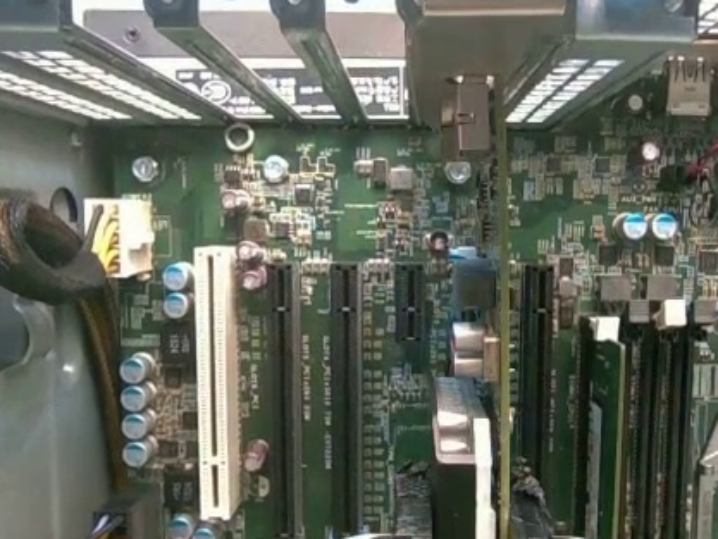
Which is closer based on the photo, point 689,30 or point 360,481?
point 689,30

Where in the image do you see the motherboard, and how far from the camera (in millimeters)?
(346,192), 221 millimeters

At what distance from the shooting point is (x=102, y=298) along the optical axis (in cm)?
21.9

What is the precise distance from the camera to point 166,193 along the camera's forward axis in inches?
8.88

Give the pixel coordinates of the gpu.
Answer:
[464,458]

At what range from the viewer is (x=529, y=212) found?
0.216 metres

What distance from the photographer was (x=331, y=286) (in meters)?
0.218

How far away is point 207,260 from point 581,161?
0.122 m

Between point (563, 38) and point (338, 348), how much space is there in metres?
0.134

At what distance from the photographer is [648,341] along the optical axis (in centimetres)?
20.8

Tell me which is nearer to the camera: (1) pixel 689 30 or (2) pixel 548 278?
(1) pixel 689 30

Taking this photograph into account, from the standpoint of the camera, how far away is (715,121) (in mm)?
206

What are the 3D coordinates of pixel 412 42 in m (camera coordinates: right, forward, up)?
(0.010, 0.121, 0.040)

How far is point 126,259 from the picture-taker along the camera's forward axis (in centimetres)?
20.8

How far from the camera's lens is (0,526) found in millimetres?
181

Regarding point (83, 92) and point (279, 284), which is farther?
point (279, 284)

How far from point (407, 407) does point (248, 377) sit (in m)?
0.053

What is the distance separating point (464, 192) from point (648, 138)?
6.2 centimetres

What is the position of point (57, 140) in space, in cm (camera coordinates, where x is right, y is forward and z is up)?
(-8.7, 20.7, 3.7)
